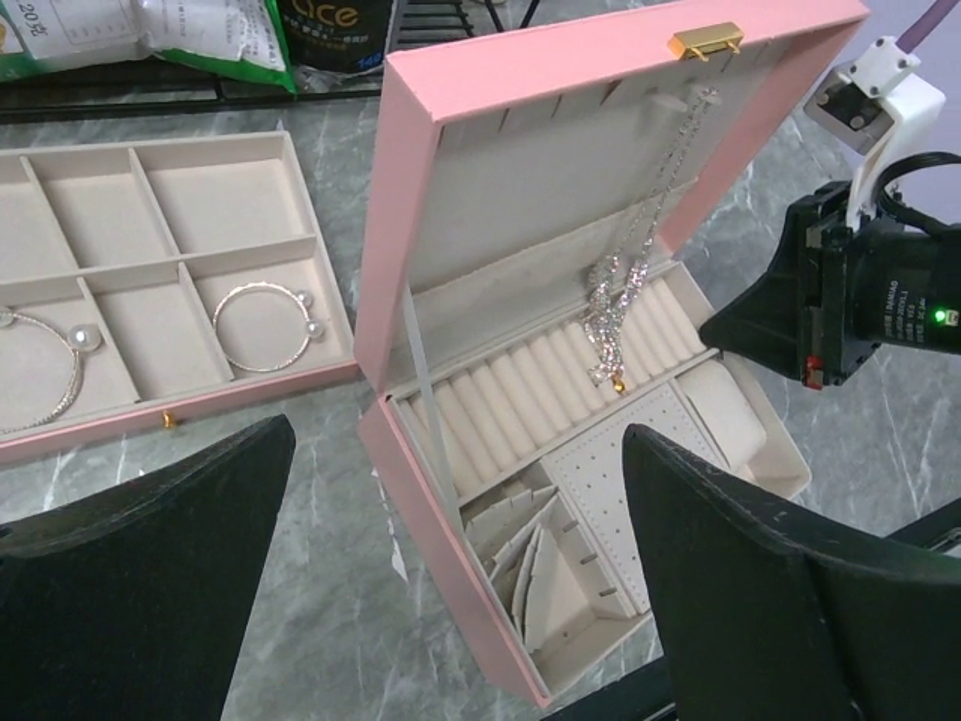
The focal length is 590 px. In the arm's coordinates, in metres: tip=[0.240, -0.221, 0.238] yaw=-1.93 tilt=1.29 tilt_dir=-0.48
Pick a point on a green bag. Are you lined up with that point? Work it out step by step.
Green bag: pixel (231, 38)
Going straight down, the gripper lands at: (329, 526)
Offset right in the image ≈ -0.094 m
Offset up in the image ≈ 0.256 m
Image right, in the arm's axes = (cos(yaw), sin(yaw)) = (cos(-1.93), sin(-1.93)) = (-0.352, -0.936)
Image up, in the arm's axes = (-sin(yaw), cos(yaw)) = (0.936, -0.352)
Move = offset right × image right + offset up × image up = -0.094 × (-0.352, -0.936) + 0.256 × (0.936, -0.352) = (0.273, -0.002) m
Goal = tip + move = (0.240, -0.221) + (0.273, -0.002) = (0.513, -0.223) m
Length of the move = √(0.273² + (-0.002)²) = 0.273 m
Lined up (within 0.02 m)? 0.273 ≥ 0.02, so no
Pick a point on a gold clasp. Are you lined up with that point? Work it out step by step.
Gold clasp: pixel (701, 41)
Going straight down, the gripper lands at: (329, 526)
Offset right in the image ≈ 0.077 m
Offset up in the image ≈ 0.140 m
Image right, in the arm's axes = (cos(yaw), sin(yaw)) = (cos(-1.93), sin(-1.93)) = (-0.352, -0.936)
Image up, in the arm's axes = (-sin(yaw), cos(yaw)) = (0.936, -0.352)
Move = offset right × image right + offset up × image up = 0.077 × (-0.352, -0.936) + 0.140 × (0.936, -0.352) = (0.104, -0.121) m
Goal = tip + move = (0.240, -0.221) + (0.104, -0.121) = (0.344, -0.342) m
Length of the move = √(0.104² + (-0.121)²) = 0.160 m
Lined up (within 0.02 m)? 0.160 ≥ 0.02, so no
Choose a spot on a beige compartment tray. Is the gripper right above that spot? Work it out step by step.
Beige compartment tray: pixel (128, 239)
Going straight down, the gripper lands at: (329, 526)
Offset right in the image ≈ -0.137 m
Offset up in the image ≈ 0.161 m
Image right, in the arm's axes = (cos(yaw), sin(yaw)) = (cos(-1.93), sin(-1.93)) = (-0.352, -0.936)
Image up, in the arm's axes = (-sin(yaw), cos(yaw)) = (0.936, -0.352)
Move = offset right × image right + offset up × image up = -0.137 × (-0.352, -0.936) + 0.161 × (0.936, -0.352) = (0.199, 0.072) m
Goal = tip + move = (0.240, -0.221) + (0.199, 0.072) = (0.439, -0.149) m
Length of the move = √(0.199² + 0.072²) = 0.212 m
Lined up (within 0.02 m)? 0.212 ≥ 0.02, so no
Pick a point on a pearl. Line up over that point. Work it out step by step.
Pearl: pixel (84, 338)
Going straight down, the gripper lands at: (329, 526)
Offset right in the image ≈ -0.143 m
Offset up in the image ≈ 0.091 m
Image right, in the arm's axes = (cos(yaw), sin(yaw)) = (cos(-1.93), sin(-1.93)) = (-0.352, -0.936)
Image up, in the arm's axes = (-sin(yaw), cos(yaw)) = (0.936, -0.352)
Move = offset right × image right + offset up × image up = -0.143 × (-0.352, -0.936) + 0.091 × (0.936, -0.352) = (0.136, 0.102) m
Goal = tip + move = (0.240, -0.221) + (0.136, 0.102) = (0.376, -0.119) m
Length of the move = √(0.136² + 0.102²) = 0.170 m
Lined up before moving (within 0.02 m)? 0.170 ≥ 0.02, so no
